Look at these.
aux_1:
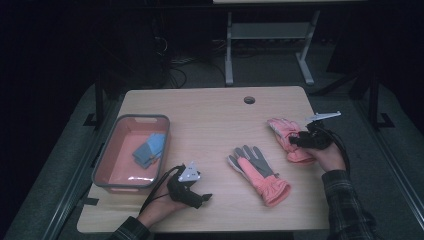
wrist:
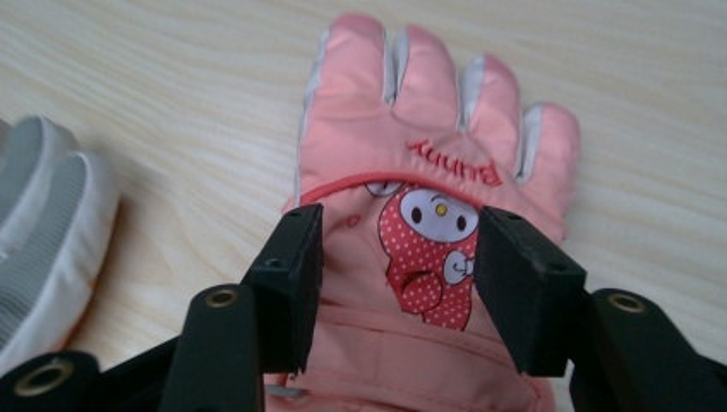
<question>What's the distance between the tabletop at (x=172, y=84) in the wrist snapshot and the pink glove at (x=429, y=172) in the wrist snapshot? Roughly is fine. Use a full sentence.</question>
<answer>Taking depth into account, the tabletop at (x=172, y=84) in the wrist snapshot and the pink glove at (x=429, y=172) in the wrist snapshot are 17cm apart.</answer>
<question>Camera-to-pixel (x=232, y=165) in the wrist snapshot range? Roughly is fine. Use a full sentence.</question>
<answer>The estimated depth of pixel (x=232, y=165) in the wrist snapshot from the camera is 18cm.</answer>
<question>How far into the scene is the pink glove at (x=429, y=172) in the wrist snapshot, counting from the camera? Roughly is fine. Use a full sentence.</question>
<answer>The pink glove at (x=429, y=172) in the wrist snapshot has a depth from the camera of 12cm.</answer>
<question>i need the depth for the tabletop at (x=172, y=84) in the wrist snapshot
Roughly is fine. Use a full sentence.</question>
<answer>The distance between the lens and the tabletop at (x=172, y=84) in the wrist snapshot is 21cm.</answer>
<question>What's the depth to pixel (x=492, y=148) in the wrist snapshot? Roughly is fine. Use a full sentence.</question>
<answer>The distance between the camera and pixel (x=492, y=148) in the wrist snapshot comes out to 14cm.</answer>
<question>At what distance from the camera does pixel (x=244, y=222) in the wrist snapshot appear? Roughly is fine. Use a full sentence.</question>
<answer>The distance from the camera to pixel (x=244, y=222) in the wrist snapshot is 17cm.</answer>
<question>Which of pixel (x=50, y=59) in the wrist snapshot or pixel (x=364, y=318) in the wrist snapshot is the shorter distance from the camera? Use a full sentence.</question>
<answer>From the camera's viewpoint, the closer of pixel (x=50, y=59) in the wrist snapshot and pixel (x=364, y=318) in the wrist snapshot is pixel (x=364, y=318) in the wrist snapshot.</answer>
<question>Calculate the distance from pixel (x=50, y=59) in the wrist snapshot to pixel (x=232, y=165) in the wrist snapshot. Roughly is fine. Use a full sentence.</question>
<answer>From pixel (x=50, y=59) in the wrist snapshot to pixel (x=232, y=165) in the wrist snapshot it is 15cm.</answer>
